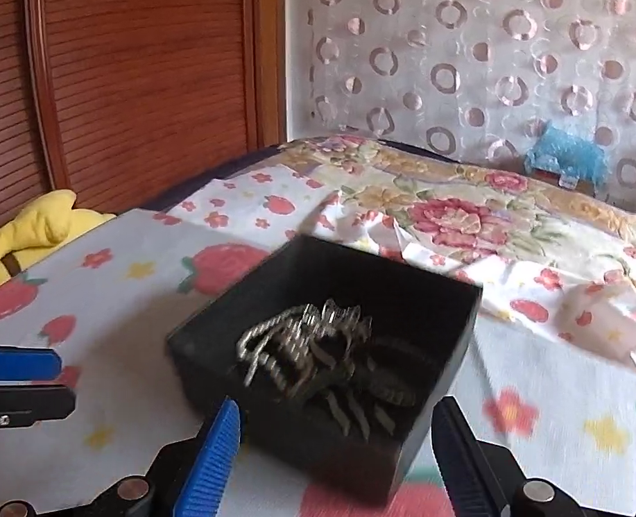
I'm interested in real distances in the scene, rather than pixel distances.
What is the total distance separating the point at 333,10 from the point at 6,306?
212.1cm

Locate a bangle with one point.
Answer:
[324, 346]

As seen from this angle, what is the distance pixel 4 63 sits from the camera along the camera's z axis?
63.9 cm

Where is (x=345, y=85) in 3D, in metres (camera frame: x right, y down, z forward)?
(0.138, -0.918, 2.124)

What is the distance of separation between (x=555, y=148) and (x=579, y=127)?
0.166 metres

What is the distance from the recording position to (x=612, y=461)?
7.09 inches

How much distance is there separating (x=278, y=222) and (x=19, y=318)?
0.697 meters

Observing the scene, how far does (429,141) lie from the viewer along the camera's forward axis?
6.681ft

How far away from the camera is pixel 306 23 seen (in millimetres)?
2049

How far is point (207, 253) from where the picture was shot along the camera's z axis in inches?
15.07

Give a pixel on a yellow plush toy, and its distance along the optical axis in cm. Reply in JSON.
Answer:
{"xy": [18, 248], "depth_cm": 56.4}

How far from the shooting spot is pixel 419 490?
18.4cm

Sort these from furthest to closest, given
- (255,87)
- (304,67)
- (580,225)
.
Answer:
(304,67) > (255,87) > (580,225)

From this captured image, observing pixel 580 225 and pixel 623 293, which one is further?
pixel 580 225

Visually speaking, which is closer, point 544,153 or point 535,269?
point 535,269

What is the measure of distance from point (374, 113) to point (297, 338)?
204.8 cm

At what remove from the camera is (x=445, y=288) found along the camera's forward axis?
0.797ft

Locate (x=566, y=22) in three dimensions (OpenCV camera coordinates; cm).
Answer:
(105.3, -106.4, 142.4)

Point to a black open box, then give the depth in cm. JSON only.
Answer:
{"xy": [394, 266], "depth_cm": 25.8}

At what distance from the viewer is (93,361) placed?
26.7 centimetres
